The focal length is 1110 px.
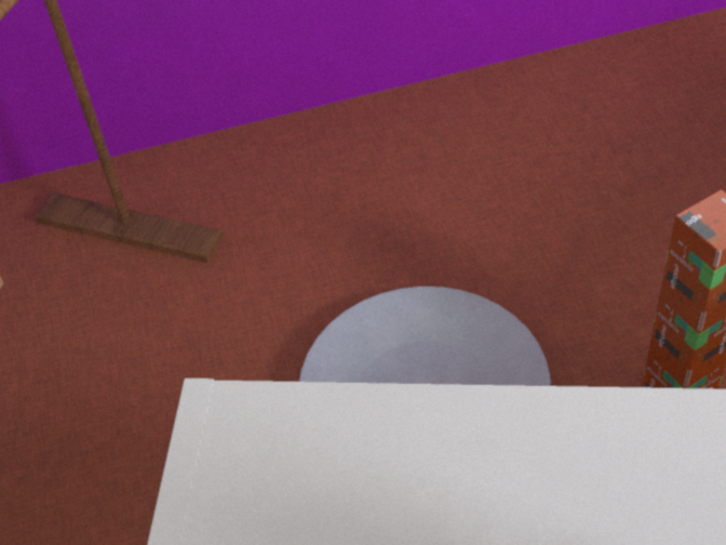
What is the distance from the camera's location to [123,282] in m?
0.904

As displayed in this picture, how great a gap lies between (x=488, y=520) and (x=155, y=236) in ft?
1.784

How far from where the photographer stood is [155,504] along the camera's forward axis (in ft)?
2.519

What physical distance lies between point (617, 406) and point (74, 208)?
1.983 feet

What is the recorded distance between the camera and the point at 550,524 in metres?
0.435

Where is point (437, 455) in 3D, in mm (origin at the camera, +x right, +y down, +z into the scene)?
(31, 76, 459)

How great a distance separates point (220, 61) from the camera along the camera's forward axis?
962 millimetres

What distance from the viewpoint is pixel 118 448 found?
2.626ft

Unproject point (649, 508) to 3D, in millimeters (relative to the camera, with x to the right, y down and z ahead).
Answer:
(113, 93, 436)

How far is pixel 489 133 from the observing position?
3.239ft

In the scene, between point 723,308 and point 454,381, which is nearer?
point 723,308

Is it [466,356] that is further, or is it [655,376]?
[466,356]

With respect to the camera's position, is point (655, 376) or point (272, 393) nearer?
point (272, 393)

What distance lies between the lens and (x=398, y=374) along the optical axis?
2.684 ft

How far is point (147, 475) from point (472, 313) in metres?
0.263

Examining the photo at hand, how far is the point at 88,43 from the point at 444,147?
312 millimetres

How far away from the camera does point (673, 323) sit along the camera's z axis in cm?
71.1
